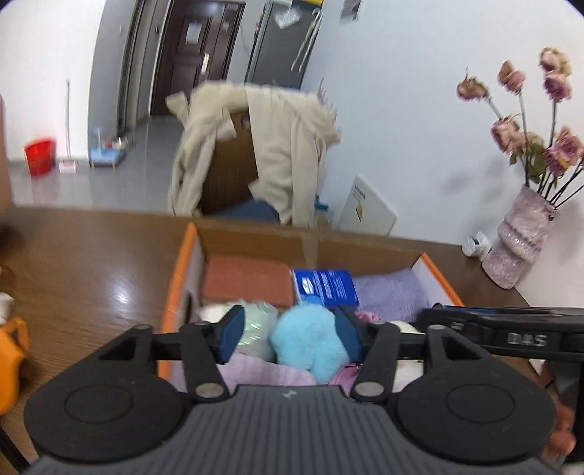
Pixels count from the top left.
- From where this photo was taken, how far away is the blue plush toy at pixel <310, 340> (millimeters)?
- About 238 mm
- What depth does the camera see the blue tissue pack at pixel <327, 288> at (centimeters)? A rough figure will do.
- About 31 cm
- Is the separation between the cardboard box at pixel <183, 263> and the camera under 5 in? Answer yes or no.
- No
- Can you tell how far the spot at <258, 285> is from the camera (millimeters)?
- About 295 mm
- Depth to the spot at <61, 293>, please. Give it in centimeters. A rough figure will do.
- About 23 cm
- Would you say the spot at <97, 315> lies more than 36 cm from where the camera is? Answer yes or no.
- No
